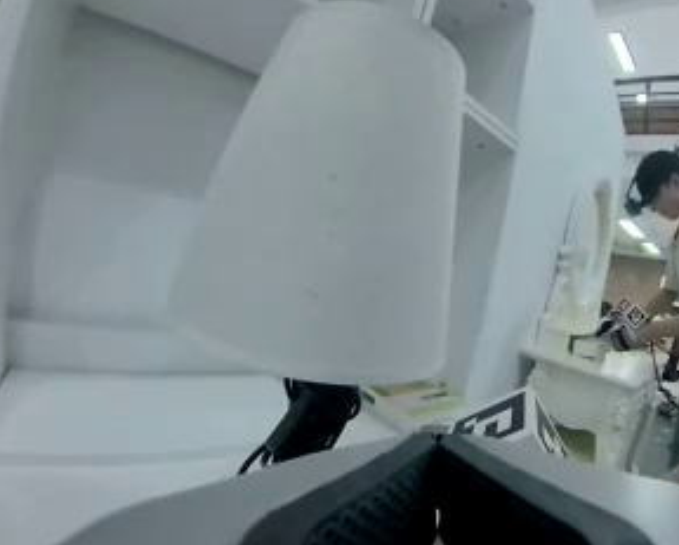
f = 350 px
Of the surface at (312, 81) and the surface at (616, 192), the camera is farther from the surface at (616, 192).
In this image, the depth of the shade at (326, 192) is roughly 5.6 inches.
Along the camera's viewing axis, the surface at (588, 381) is 40.5 inches out.
